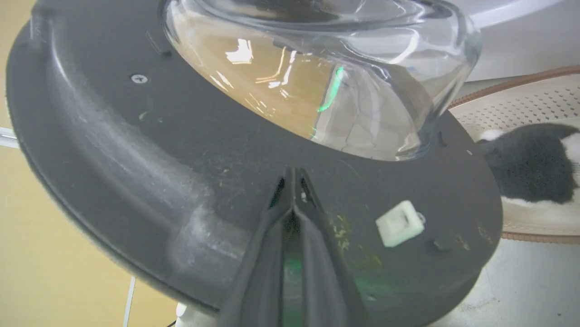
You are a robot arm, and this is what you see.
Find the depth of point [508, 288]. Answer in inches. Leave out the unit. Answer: 15.5
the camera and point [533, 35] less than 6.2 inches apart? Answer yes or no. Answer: no
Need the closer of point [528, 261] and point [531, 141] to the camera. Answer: point [531, 141]
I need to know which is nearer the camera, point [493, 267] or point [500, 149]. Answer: point [500, 149]
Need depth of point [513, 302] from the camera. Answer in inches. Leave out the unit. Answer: 15.0
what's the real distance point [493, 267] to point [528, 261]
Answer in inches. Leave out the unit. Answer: 2.4
